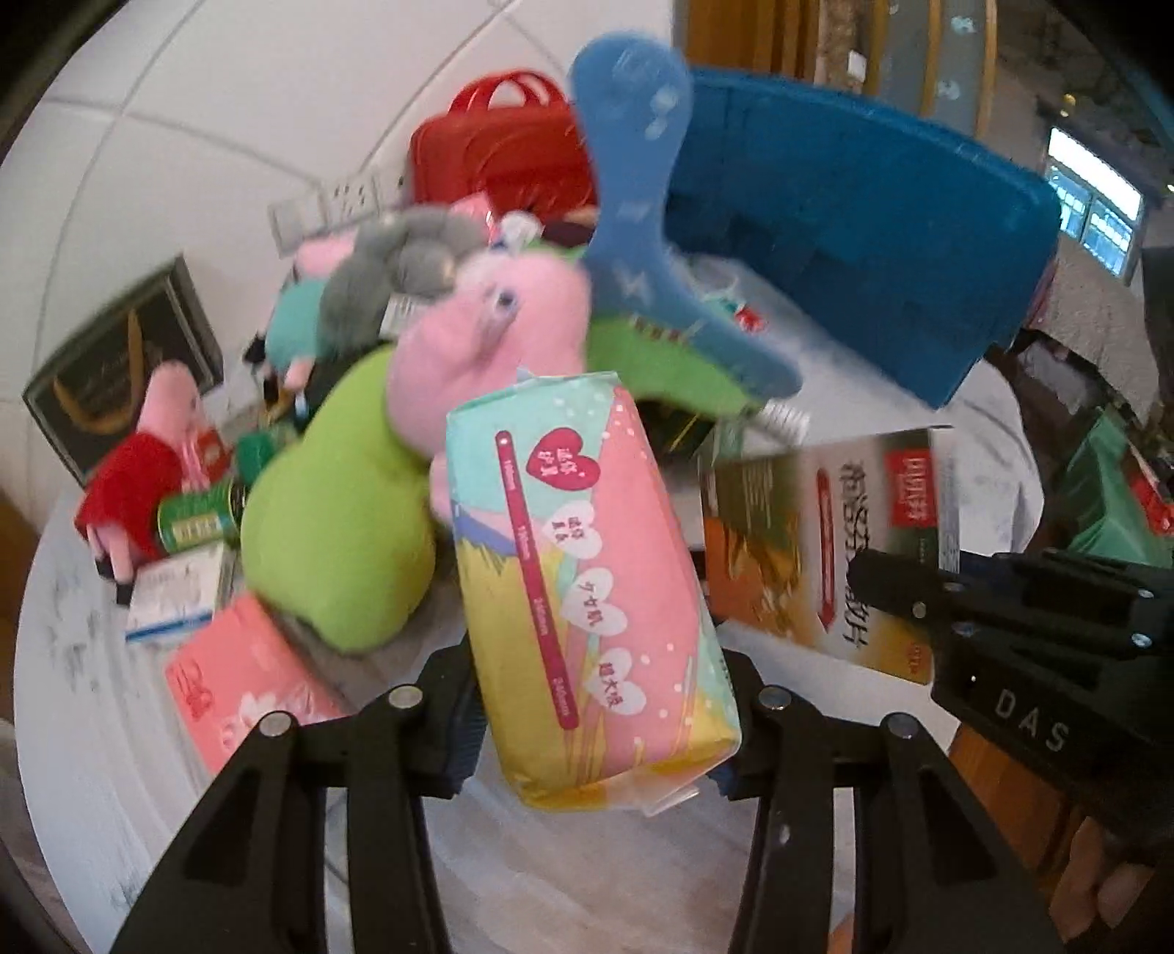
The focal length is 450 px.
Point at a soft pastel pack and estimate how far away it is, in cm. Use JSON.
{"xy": [588, 588], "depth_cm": 8.0}
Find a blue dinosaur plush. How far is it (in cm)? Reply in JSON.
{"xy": [646, 221], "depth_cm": 18.9}
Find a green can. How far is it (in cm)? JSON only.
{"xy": [199, 522], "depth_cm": 24.8}
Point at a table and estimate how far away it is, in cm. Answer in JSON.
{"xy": [588, 881], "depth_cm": 16.0}
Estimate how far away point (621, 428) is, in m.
0.097
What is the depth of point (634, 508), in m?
0.087
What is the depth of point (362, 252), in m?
0.269
